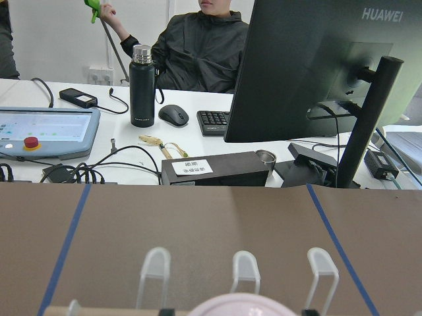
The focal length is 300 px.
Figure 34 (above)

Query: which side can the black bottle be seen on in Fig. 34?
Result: left
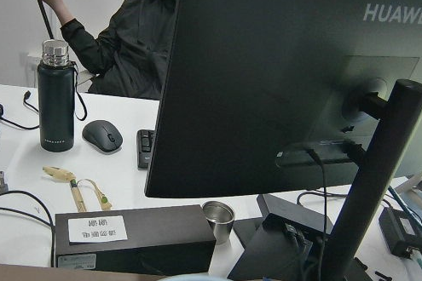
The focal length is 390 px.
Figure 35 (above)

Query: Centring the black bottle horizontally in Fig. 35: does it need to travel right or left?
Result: right
